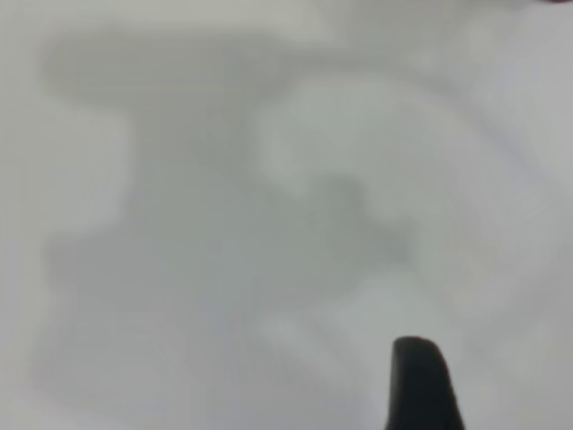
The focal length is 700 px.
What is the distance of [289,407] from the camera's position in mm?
335

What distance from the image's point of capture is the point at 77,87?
285 millimetres

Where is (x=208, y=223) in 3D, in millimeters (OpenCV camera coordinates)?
(-34, 4, 306)

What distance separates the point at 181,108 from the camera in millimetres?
292

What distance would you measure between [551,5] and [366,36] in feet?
0.267

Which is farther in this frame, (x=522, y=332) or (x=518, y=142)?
(x=522, y=332)

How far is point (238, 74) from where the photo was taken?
0.291 metres

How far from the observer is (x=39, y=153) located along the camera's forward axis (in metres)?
0.289

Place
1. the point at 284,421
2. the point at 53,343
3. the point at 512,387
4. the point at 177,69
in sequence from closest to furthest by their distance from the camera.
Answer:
the point at 512,387, the point at 177,69, the point at 53,343, the point at 284,421

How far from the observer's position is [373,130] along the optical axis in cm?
30.5

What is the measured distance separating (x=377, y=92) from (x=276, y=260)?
0.086 meters

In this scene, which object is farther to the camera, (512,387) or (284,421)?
(284,421)

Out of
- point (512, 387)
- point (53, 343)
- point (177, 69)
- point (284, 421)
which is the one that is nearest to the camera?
point (512, 387)

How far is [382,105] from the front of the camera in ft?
0.992

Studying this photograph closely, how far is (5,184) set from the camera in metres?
0.291

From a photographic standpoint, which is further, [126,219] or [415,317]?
[415,317]

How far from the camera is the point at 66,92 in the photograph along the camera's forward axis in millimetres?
284

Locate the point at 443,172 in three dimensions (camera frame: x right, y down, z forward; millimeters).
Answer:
(70, -19, 314)

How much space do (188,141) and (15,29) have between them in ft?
0.254

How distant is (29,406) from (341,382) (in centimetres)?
14.2

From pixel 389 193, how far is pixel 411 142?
0.025 meters

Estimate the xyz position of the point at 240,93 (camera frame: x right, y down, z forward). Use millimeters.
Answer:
(-19, -51, 293)

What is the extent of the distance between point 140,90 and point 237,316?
0.108m
